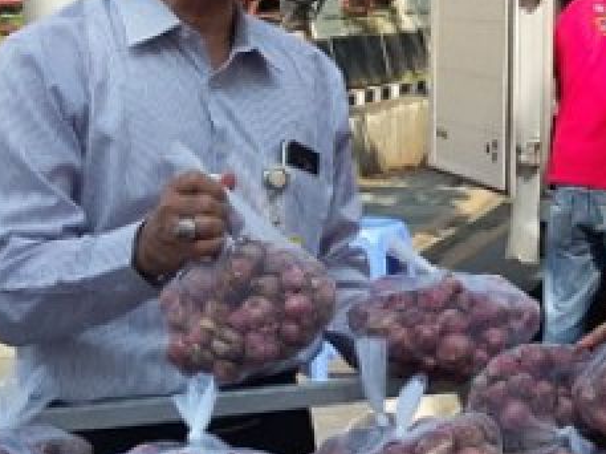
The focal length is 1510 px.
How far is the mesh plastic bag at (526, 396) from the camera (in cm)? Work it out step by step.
Opposite edges: (465, 396), (571, 396)
Real size ≈ 14.8 cm
Apparent size = 571 − 465 = 106 px
Distance from the camera = focal length × real size / apparent size = 1510 × 14.8 / 106 = 210.8 cm
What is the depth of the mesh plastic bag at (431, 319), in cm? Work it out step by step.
Opposite edges: (346, 313), (537, 334)
Real size ≈ 28.5 cm
Apparent size = √((537 − 346)² + (334 − 313)²) = 192 px
Distance from the camera = focal length × real size / apparent size = 1510 × 28.5 / 192 = 224.1 cm
